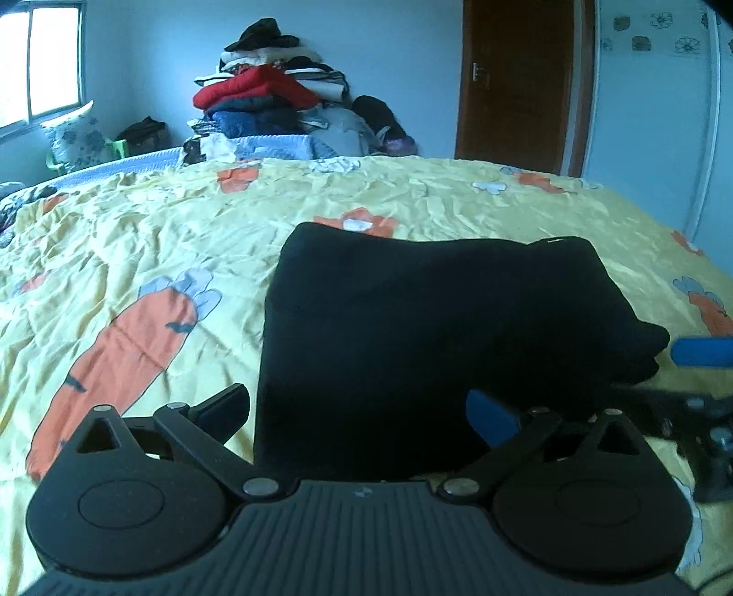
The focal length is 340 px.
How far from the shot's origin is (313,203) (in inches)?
16.71

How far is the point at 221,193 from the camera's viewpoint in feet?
1.565

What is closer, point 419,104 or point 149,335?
point 149,335

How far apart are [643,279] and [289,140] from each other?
0.956 metres

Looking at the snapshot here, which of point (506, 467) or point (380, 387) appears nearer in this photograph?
point (506, 467)

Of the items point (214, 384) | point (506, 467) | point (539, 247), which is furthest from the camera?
point (539, 247)

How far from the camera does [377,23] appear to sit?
66.86 inches

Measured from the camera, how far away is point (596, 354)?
0.174 meters

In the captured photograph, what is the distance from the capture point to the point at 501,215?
407mm

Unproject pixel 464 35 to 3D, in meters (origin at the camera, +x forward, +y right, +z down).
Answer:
(1.687, 0.690, -1.853)

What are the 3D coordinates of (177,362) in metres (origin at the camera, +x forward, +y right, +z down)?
(0.198, -0.122, 0.036)

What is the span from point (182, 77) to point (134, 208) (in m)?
2.348

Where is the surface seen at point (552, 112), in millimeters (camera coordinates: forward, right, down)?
(1911, 1388, -1429)

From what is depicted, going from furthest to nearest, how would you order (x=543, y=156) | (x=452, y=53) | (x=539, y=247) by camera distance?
(x=543, y=156)
(x=452, y=53)
(x=539, y=247)

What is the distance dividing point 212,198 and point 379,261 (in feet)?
1.127

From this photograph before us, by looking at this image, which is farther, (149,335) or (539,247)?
(539,247)

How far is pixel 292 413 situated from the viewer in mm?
152

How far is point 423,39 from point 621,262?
2.280 m

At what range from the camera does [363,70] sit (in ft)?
6.259

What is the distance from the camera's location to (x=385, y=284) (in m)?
0.230

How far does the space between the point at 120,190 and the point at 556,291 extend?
73.8 centimetres

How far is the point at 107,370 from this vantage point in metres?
0.187

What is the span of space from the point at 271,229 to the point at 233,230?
0.153ft
